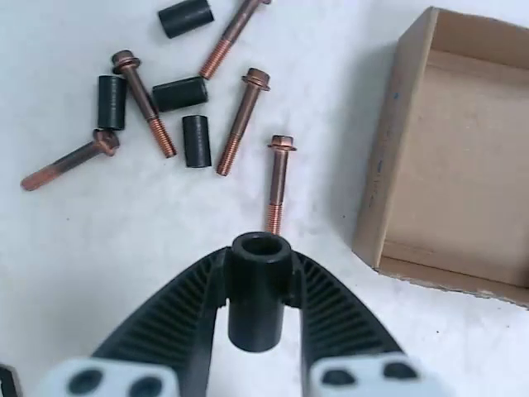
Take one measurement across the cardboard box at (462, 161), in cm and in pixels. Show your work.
Physical size ≈ 15.3 cm
Edge pixels: (437, 288), (492, 18)
Apparent size = sqrt((492 - 437)^2 + (288 - 18)^2) = 276 px
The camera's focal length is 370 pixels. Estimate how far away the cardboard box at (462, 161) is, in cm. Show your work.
Depth = focal length * physical size / apparent size = 370 * 15.3 / 276 = 20.5 cm
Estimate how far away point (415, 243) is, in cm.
26.2
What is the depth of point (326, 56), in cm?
25.4
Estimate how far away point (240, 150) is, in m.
0.261
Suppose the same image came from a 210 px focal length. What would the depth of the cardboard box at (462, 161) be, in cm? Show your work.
Depth = focal length * physical size / apparent size = 210 * 15.3 / 276 = 11.6 cm
